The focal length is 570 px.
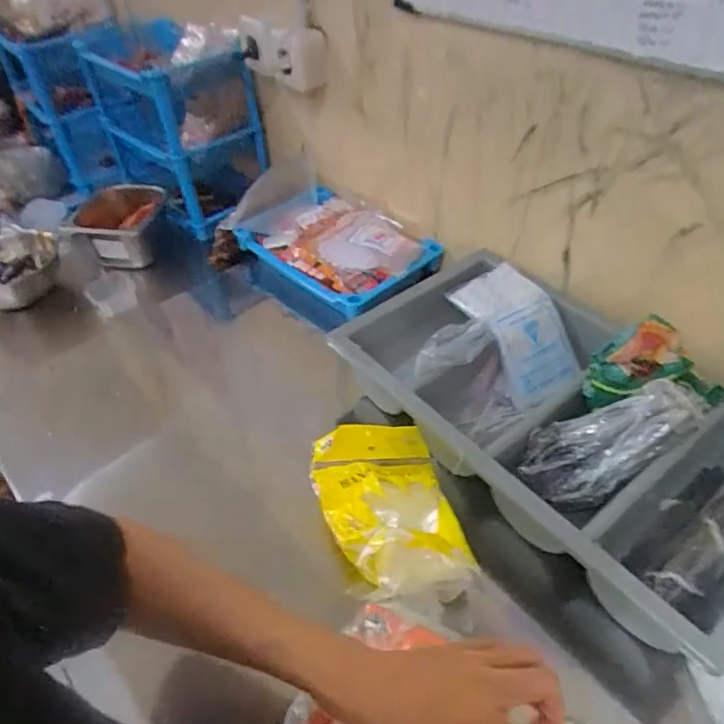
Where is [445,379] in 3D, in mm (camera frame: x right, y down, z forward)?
(101, 21, 680)

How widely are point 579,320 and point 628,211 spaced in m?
0.145

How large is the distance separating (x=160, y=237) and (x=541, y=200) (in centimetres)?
72.1

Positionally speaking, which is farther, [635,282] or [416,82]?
[416,82]

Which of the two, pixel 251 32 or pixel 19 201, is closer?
pixel 251 32

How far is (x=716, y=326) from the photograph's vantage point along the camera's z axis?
671 millimetres

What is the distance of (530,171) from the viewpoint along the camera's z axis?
74.6 cm

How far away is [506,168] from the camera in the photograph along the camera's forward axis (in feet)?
2.549

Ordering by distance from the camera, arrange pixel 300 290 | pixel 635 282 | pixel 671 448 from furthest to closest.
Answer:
pixel 300 290 → pixel 635 282 → pixel 671 448

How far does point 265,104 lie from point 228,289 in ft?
1.098

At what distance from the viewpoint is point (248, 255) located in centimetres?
96.4

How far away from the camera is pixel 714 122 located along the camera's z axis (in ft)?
1.773

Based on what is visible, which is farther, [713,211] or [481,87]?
[481,87]

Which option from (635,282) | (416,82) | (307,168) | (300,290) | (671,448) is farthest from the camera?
(307,168)

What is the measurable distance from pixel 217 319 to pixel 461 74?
24.83 inches

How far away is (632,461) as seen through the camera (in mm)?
561

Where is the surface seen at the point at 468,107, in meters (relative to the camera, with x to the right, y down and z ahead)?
(0.141, -0.338, 0.754)

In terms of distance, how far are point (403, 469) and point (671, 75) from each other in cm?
46.7

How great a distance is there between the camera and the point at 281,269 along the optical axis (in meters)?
0.912

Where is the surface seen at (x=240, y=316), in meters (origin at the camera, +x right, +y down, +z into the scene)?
(-0.231, -0.086, 1.076)

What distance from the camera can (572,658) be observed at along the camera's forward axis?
59.3 cm

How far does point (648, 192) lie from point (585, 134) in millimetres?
100

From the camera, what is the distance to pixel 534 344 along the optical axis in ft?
2.336
